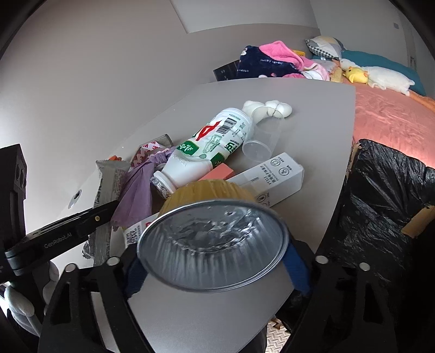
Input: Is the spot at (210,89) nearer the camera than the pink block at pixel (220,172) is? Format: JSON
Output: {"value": false}
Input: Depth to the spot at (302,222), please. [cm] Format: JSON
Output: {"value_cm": 11.8}
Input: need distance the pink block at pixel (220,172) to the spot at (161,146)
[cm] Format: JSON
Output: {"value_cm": 13.4}
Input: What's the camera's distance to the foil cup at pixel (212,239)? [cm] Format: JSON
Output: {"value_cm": 10.5}
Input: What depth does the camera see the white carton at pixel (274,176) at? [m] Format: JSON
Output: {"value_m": 0.124}
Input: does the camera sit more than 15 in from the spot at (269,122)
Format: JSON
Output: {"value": false}
